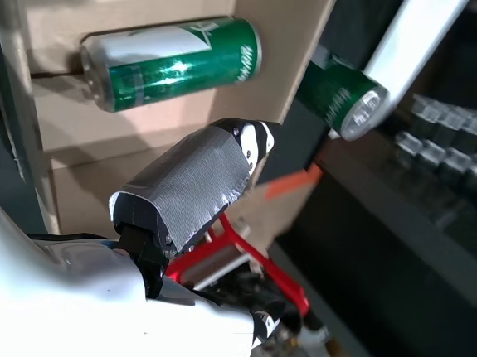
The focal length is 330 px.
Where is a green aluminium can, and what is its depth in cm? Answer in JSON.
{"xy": [133, 68], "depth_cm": 21.4}
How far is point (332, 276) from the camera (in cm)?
247.0
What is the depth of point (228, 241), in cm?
127.4
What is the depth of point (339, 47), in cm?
40.7
